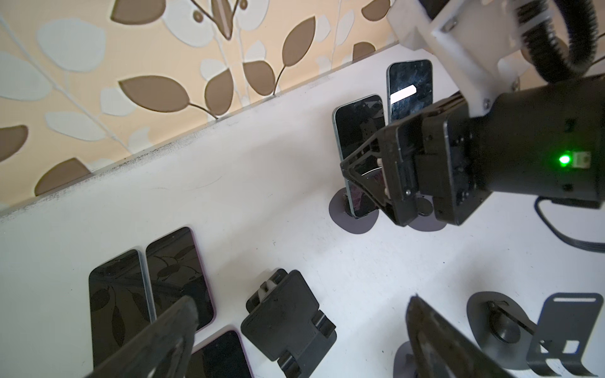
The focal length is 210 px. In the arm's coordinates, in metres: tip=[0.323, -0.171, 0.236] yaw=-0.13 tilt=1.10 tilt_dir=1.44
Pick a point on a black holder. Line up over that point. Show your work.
Black holder: pixel (286, 327)
Going straight down, the gripper lands at: (302, 332)
Error right in the picture ~ -0.016 m
Error up in the picture ~ 0.003 m
Picture right, in the arm's axes = (cos(yaw), sin(yaw)) = (cos(-0.13), sin(-0.13)) = (0.992, -0.130)
Picture up, in the arm's axes = (-sin(yaw), cos(yaw)) = (0.130, 0.992)
Move = error right * picture right + error up * picture up = -0.016 * (0.992, -0.130) + 0.003 * (0.130, 0.992) = (-0.015, 0.005) m
Goal = tip + move = (0.323, -0.171) + (-0.015, 0.005) = (0.308, -0.166) m
Distance to move = sqrt((-0.015)**2 + 0.005**2) = 0.016 m
Already lined up (within 0.02 m)? 0.016 < 0.02, so yes
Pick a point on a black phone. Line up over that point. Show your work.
Black phone: pixel (408, 75)
Going straight down, the gripper lands at: (302, 332)
Error right in the picture ~ 0.159 m
Error up in the picture ~ 0.293 m
Picture right, in the arm's axes = (cos(yaw), sin(yaw)) = (cos(-0.13), sin(-0.13)) = (0.992, -0.130)
Picture up, in the arm's axes = (-sin(yaw), cos(yaw)) = (0.130, 0.992)
Move = error right * picture right + error up * picture up = 0.159 * (0.992, -0.130) + 0.293 * (0.130, 0.992) = (0.196, 0.270) m
Goal = tip + move = (0.323, -0.171) + (0.196, 0.270) = (0.519, 0.099) m
Distance to move = sqrt(0.196**2 + 0.270**2) = 0.334 m
Already lined up (within 0.02 m)? 0.334 >= 0.02, so no
